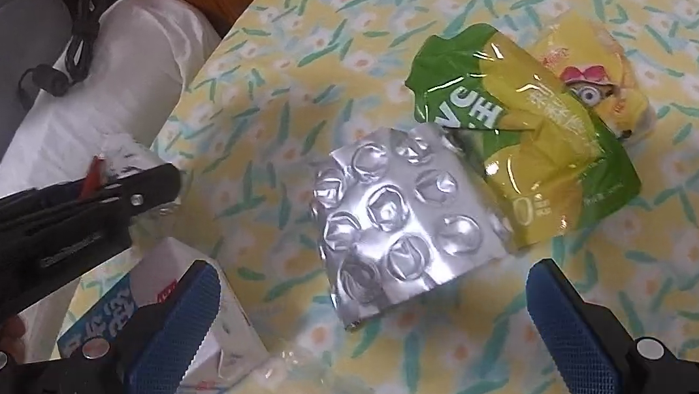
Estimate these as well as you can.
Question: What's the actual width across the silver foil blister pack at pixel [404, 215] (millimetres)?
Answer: 71 millimetres

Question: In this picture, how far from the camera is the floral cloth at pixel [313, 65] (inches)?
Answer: 9.8 inches

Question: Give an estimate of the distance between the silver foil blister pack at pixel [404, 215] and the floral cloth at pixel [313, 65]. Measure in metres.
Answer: 0.135 metres

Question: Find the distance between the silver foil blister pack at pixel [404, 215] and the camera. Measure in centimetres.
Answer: 15.0 centimetres

